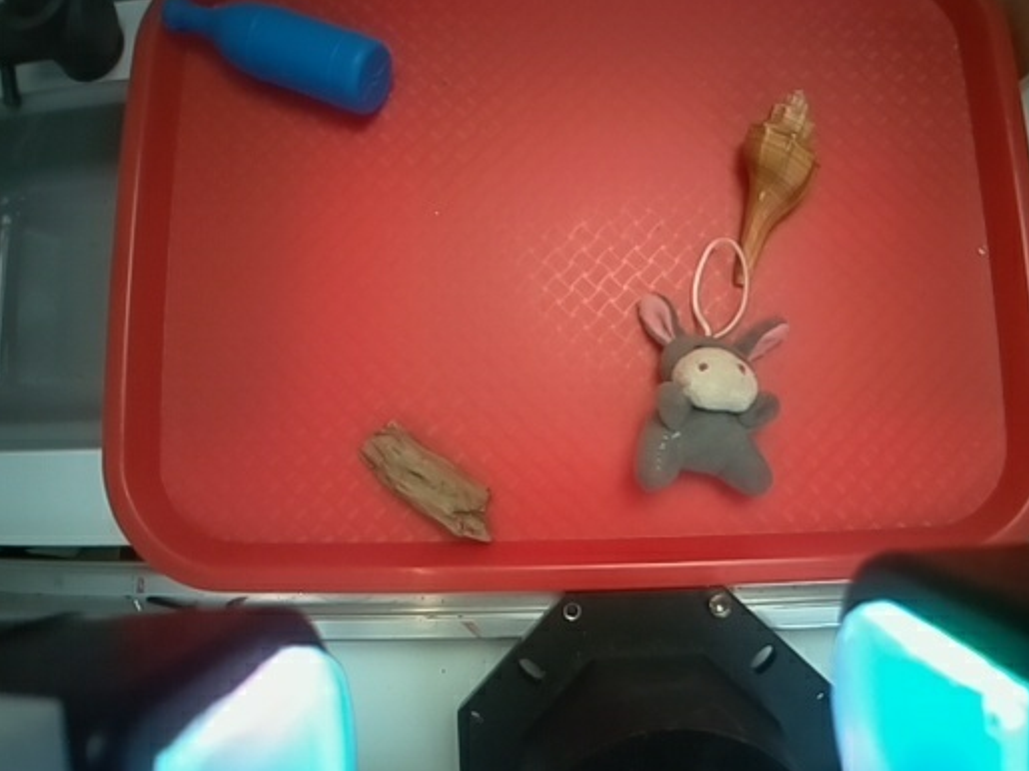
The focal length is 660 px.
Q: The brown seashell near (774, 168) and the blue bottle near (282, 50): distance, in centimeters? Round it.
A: 22cm.
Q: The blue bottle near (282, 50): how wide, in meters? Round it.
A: 0.03m.
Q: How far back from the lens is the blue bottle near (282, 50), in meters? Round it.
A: 0.27m.
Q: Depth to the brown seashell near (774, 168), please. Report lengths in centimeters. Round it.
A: 27cm.
